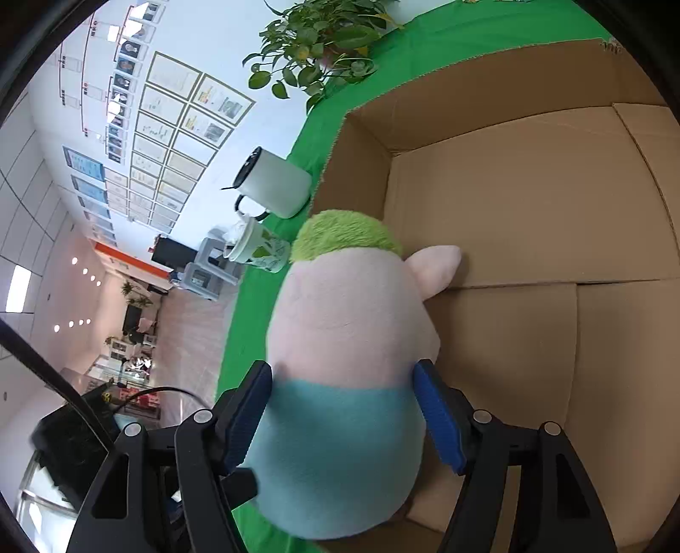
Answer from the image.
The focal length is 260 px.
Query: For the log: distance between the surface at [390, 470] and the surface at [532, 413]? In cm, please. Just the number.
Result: 8.0
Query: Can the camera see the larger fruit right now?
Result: No.
